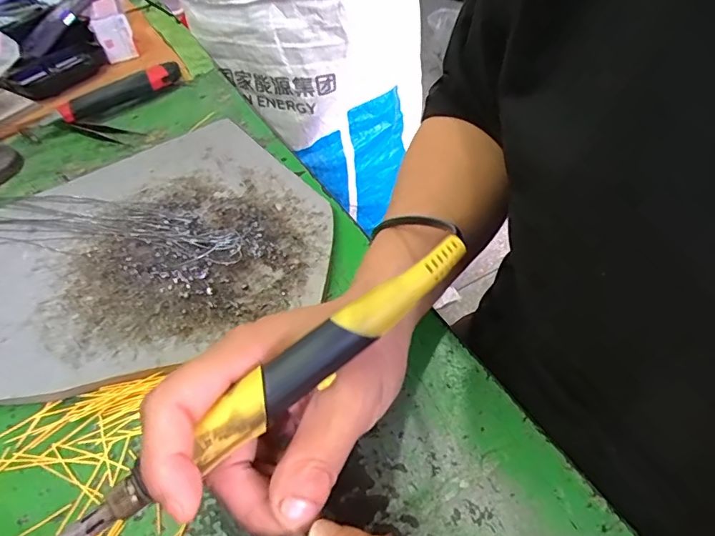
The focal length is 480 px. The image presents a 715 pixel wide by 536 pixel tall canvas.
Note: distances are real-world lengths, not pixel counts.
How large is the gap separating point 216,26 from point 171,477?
2.013 feet

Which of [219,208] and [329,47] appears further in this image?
[329,47]

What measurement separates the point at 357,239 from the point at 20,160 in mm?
383

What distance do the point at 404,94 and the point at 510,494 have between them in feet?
2.08

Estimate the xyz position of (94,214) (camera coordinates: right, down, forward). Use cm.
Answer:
(-21.4, -4.4, 39.0)

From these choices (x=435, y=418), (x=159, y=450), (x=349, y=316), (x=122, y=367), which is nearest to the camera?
(x=159, y=450)

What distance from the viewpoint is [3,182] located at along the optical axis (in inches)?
18.46

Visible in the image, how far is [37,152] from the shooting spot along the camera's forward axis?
50.3cm

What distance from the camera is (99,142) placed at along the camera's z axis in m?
0.50

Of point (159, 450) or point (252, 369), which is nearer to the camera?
point (159, 450)

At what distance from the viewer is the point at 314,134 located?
692 millimetres

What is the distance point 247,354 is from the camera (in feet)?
0.60

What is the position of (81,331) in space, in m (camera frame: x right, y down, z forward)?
(-0.176, 0.040, 0.305)

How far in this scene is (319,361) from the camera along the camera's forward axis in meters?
0.18

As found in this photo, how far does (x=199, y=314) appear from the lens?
0.993 ft

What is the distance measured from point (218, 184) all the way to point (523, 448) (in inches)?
11.90

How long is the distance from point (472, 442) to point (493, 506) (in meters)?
0.03

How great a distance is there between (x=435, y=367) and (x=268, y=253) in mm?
140

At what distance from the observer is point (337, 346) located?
17.7 centimetres

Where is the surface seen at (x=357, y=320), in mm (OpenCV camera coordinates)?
(0, 20, 178)

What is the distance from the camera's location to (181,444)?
15.8 centimetres

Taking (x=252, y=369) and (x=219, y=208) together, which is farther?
(x=219, y=208)

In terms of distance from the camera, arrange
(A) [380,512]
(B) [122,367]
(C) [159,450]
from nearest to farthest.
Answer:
(C) [159,450] < (A) [380,512] < (B) [122,367]
